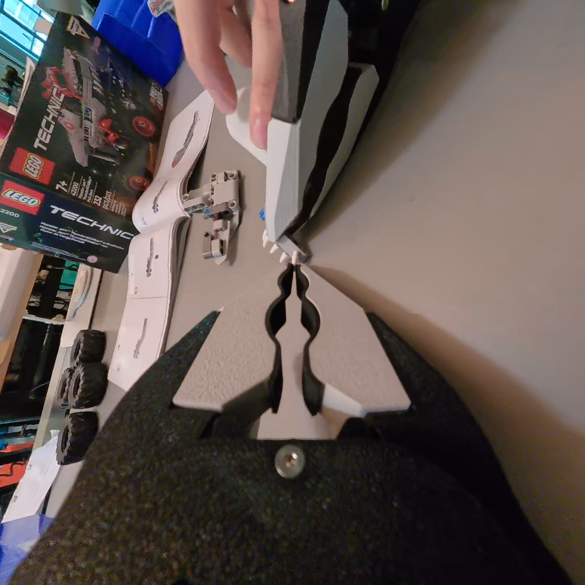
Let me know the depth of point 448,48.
0.131 m
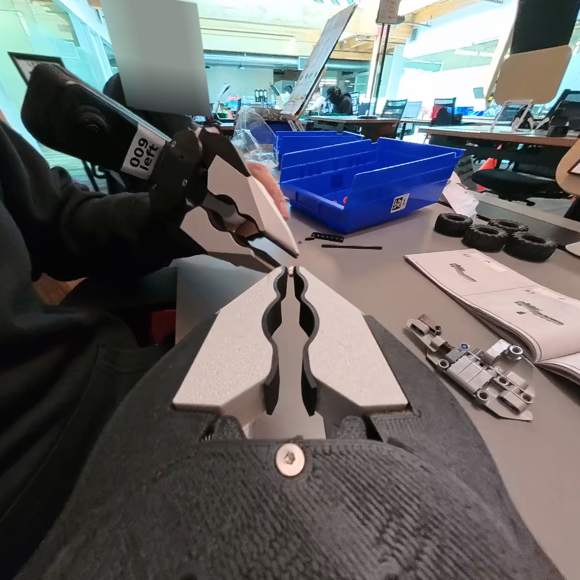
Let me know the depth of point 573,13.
1.137 m
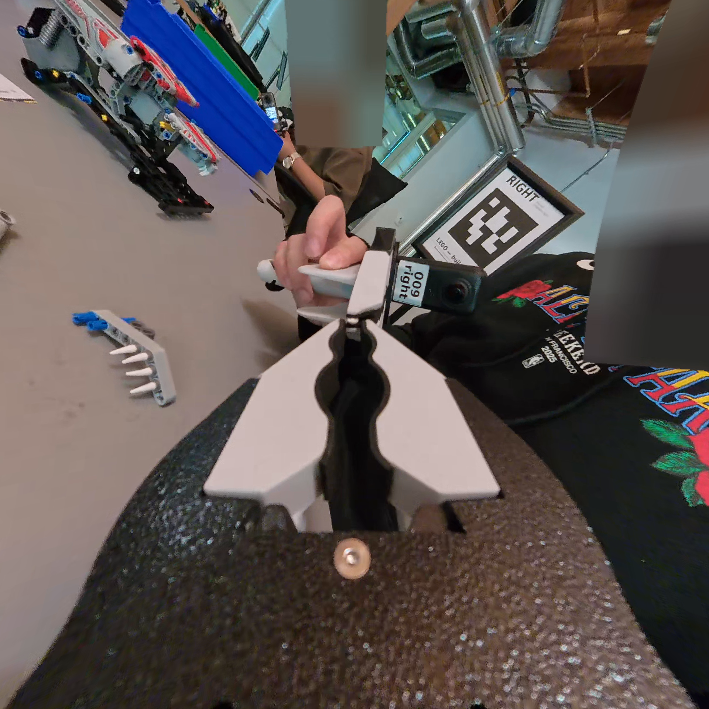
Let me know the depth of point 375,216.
3.937 m
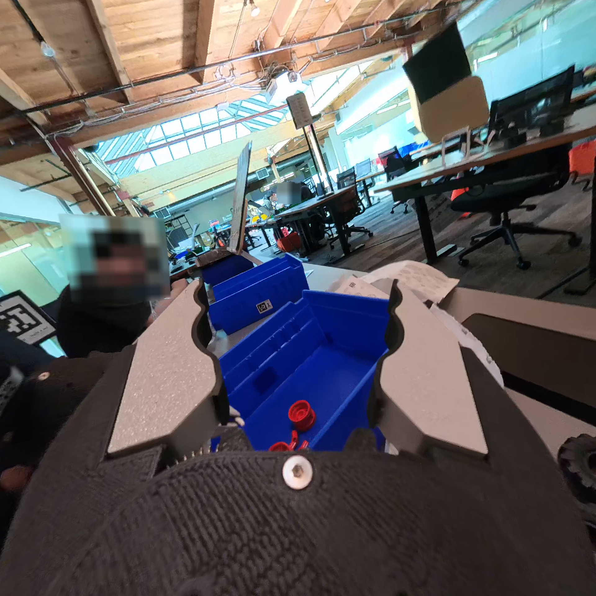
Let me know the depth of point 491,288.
1.614 m
